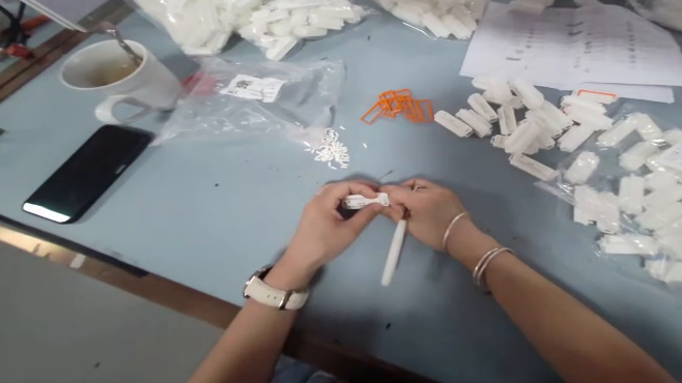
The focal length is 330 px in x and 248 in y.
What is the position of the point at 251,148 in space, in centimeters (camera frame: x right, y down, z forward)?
(-11.8, -7.8, 47.1)

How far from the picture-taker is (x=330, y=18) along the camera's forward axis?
468 millimetres

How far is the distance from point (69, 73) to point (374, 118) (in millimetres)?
389

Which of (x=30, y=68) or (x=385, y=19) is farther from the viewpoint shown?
(x=30, y=68)

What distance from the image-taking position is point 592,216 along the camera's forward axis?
1.144ft

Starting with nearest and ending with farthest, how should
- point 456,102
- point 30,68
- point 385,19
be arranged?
1. point 456,102
2. point 385,19
3. point 30,68

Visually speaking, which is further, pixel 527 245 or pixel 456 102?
pixel 456 102

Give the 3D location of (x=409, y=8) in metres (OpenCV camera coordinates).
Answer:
(0.098, -0.373, 0.434)

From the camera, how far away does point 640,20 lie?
361mm

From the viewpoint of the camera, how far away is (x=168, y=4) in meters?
0.458

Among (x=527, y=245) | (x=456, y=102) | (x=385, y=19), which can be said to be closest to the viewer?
(x=527, y=245)

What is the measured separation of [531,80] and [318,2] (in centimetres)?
36.7

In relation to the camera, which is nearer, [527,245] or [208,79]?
[527,245]

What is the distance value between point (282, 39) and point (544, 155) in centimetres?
44.4

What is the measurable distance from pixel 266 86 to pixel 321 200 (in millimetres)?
223

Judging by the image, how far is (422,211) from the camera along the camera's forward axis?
0.348m

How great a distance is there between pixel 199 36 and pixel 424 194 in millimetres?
461

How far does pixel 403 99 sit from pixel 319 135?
13.6 cm

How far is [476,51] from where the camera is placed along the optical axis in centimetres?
43.4

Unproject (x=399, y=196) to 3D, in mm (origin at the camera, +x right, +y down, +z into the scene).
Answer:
(63, 8, 359)

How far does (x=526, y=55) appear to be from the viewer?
0.411 m

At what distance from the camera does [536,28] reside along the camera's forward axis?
0.418 meters

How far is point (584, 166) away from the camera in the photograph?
35.5 cm
